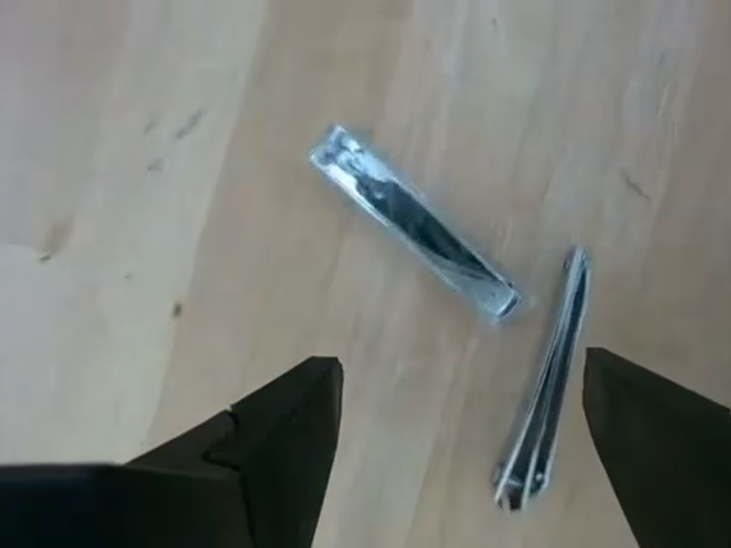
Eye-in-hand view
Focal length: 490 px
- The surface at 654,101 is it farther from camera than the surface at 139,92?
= no
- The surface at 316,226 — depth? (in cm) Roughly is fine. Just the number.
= 16
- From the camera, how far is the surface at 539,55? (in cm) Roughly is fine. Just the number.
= 15
